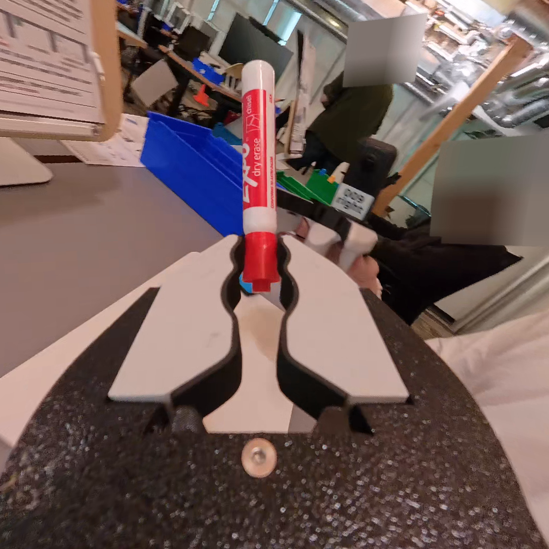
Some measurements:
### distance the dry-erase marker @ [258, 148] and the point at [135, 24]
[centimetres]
542.9 cm

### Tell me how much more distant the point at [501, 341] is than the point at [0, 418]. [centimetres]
20.1 cm

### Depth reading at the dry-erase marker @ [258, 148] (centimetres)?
13.9 cm

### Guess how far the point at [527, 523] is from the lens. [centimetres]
4.9 cm

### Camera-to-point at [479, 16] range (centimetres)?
271.6 cm

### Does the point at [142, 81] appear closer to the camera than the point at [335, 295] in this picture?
No

